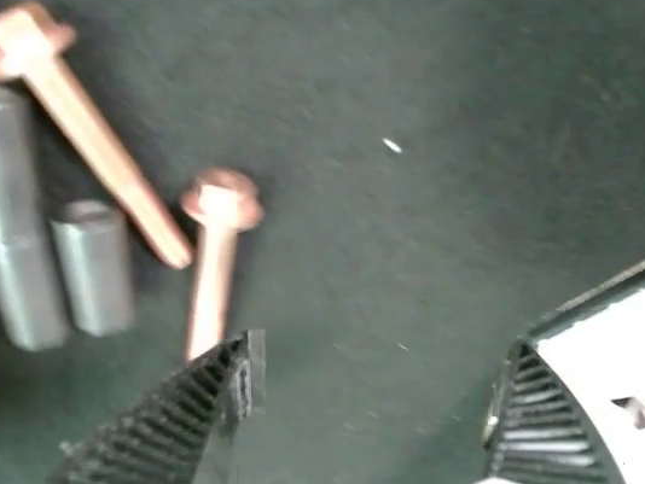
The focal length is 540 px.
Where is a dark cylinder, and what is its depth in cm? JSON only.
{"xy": [89, 228], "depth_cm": 16.7}
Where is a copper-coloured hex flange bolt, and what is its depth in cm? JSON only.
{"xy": [221, 200], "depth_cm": 16.3}
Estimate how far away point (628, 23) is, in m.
0.165
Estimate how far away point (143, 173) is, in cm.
16.6
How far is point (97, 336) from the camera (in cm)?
19.6
